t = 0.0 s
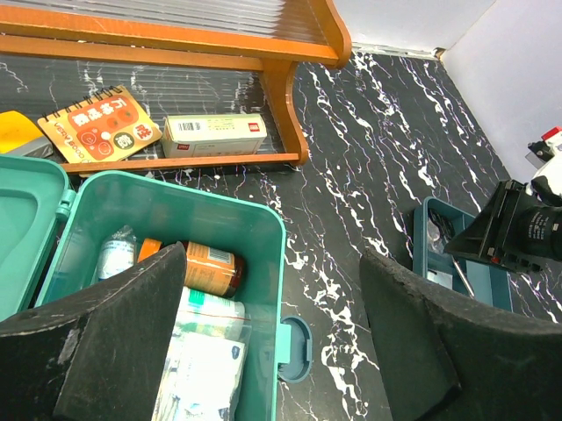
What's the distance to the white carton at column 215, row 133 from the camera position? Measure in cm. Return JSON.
{"answer_cm": 38.6}

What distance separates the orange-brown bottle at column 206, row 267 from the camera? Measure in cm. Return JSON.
{"answer_cm": 32.2}

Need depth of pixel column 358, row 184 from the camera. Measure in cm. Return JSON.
{"answer_cm": 51.5}

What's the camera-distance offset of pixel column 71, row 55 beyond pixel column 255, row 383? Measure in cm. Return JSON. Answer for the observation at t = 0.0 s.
{"answer_cm": 16.8}

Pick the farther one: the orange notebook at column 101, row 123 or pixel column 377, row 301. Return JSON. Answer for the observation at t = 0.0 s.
{"answer": "orange notebook at column 101, row 123"}

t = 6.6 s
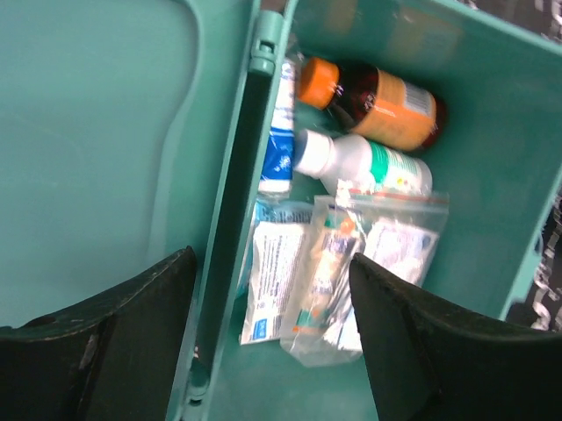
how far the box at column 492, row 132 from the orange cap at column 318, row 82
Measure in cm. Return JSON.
{"answer_cm": 10.4}

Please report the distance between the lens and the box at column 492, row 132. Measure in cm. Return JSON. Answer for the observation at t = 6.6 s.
{"answer_cm": 19.6}

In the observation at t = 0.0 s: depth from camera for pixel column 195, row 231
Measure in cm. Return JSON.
{"answer_cm": 32.3}

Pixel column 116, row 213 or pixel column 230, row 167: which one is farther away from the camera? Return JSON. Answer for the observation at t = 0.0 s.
{"answer": "pixel column 230, row 167"}

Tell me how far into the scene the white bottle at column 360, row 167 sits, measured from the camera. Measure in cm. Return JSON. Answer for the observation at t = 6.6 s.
{"answer_cm": 19.9}

